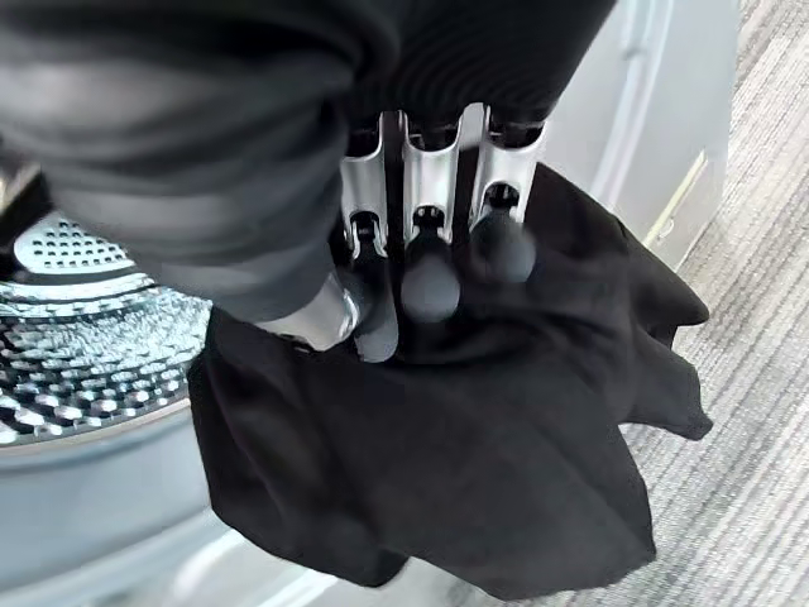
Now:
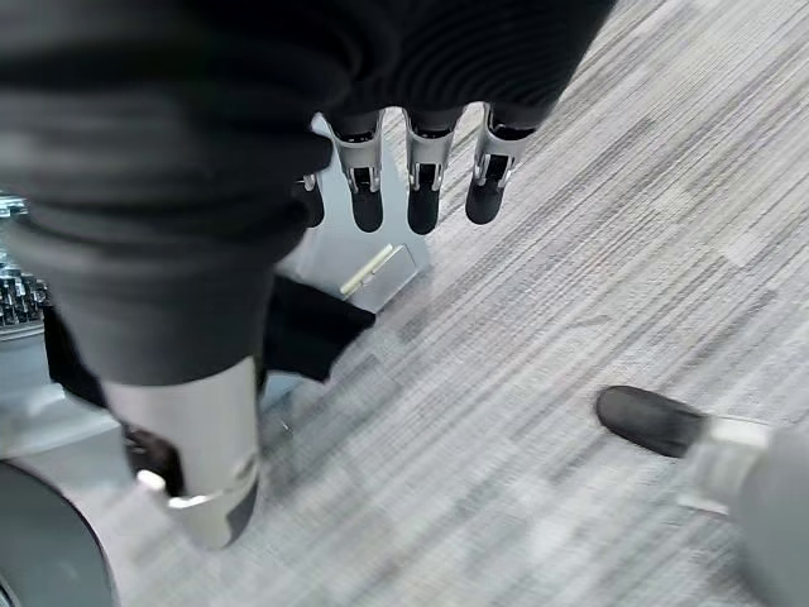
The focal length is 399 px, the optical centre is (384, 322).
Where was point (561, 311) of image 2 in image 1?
out of view
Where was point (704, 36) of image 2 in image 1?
out of view
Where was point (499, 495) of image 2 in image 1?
out of view
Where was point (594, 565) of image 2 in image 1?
out of view
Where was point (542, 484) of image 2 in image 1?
out of view
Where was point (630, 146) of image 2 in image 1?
out of view
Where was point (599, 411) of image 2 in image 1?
out of view
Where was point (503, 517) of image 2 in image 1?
out of view
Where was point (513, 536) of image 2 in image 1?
out of view
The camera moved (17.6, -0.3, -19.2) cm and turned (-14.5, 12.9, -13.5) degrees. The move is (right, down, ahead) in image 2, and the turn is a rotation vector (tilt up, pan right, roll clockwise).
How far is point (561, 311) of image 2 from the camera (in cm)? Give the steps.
In image 1: out of view, so can't triangulate
Depth ≈ 53.8 cm
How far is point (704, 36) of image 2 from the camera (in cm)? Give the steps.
In image 1: out of view, so can't triangulate
Depth ≈ 58.8 cm
